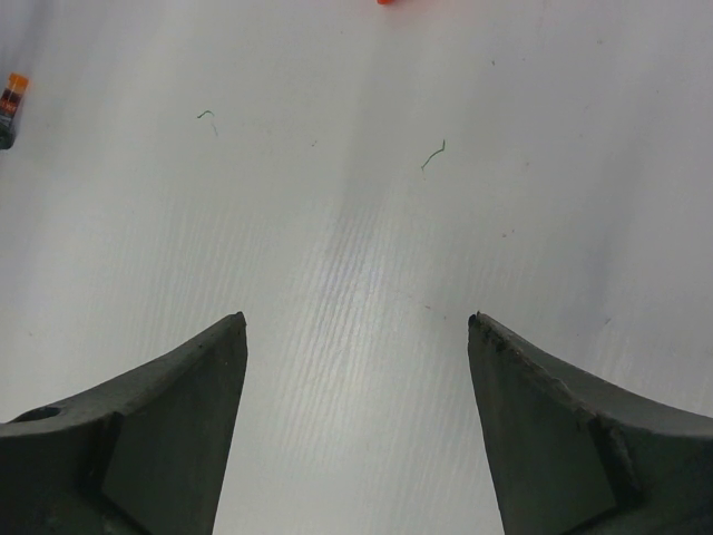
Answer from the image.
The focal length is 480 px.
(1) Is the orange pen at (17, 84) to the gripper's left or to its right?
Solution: left
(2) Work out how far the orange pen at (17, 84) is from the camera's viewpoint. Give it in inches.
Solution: roughly 12.7 in
